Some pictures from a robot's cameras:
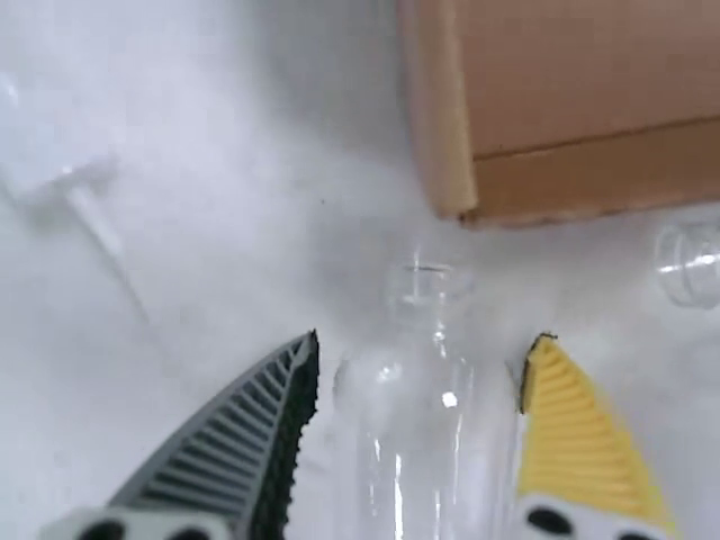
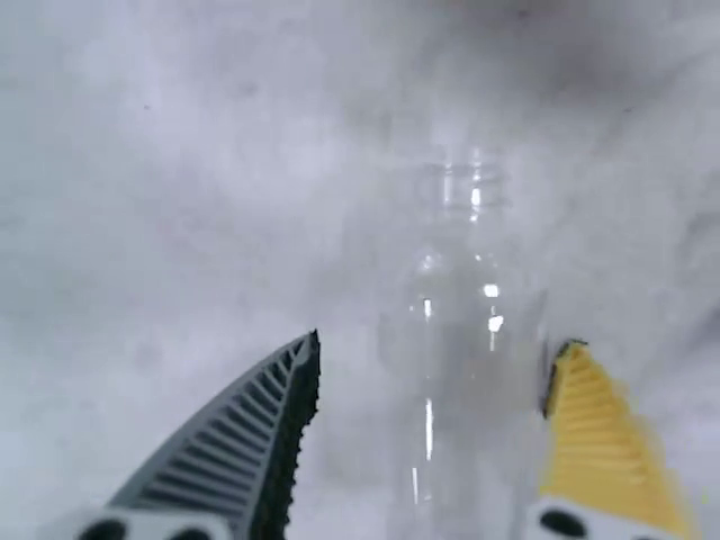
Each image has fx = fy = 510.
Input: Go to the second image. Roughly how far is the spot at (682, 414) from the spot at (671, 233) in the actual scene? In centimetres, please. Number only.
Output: 5.8
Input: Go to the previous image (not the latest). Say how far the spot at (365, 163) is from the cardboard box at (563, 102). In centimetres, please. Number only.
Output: 4.7
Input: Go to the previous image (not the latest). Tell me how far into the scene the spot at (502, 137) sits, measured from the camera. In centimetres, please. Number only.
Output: 11.8
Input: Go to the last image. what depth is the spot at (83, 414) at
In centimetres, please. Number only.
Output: 15.2
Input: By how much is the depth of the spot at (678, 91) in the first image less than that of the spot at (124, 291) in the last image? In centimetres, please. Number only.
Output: 2.8
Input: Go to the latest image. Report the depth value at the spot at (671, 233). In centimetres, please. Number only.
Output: 13.7
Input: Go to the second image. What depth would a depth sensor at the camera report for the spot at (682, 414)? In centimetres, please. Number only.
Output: 15.5
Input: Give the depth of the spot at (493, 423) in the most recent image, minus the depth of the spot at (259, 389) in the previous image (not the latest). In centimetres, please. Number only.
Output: 3.6
